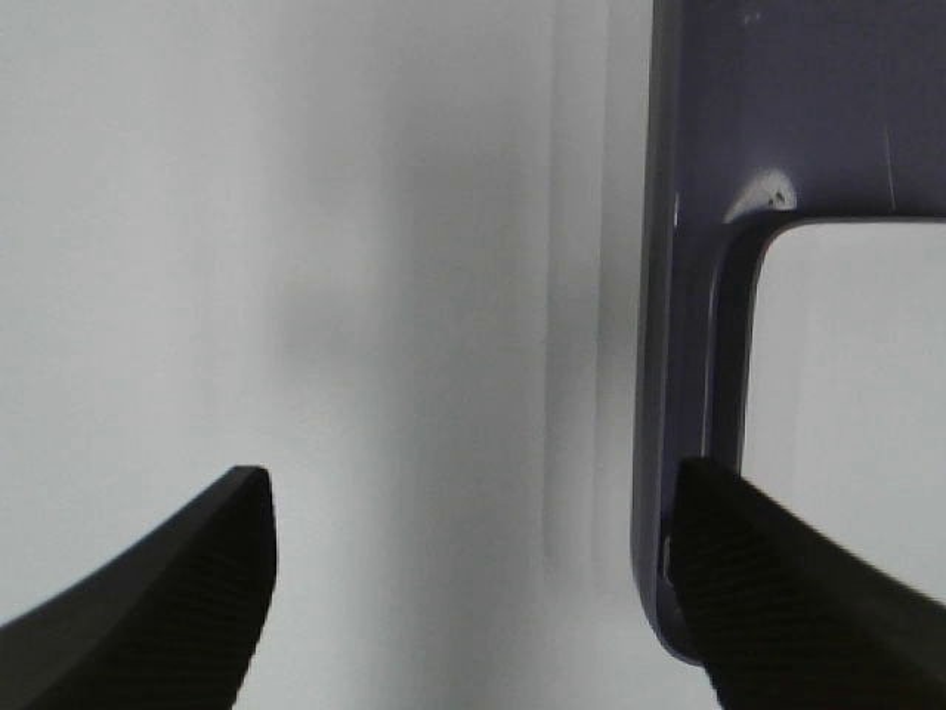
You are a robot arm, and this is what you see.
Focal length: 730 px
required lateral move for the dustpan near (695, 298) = right
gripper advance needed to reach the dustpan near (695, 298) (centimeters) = 14.1
